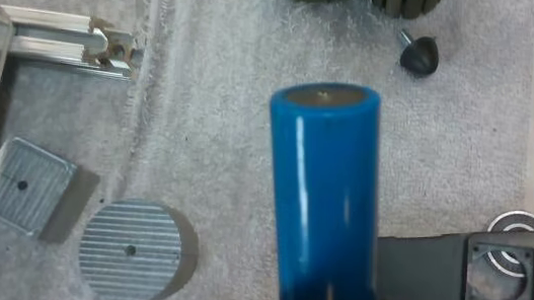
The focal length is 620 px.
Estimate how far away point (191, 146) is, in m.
0.32
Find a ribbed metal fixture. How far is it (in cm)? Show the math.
Pixel: (131, 255)
Endpoints: (93, 289), (169, 214)
Span in pixels = √((169 - 93)² + (289 - 214)²) = 107 px
True span ≈ 4.9 cm
Distance from the camera = focal length · true span / span in pixels = 620 · 4.9 / 107 = 28.4 cm
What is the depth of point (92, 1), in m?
0.34
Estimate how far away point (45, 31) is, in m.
0.32
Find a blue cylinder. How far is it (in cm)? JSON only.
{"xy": [324, 124], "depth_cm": 7.7}
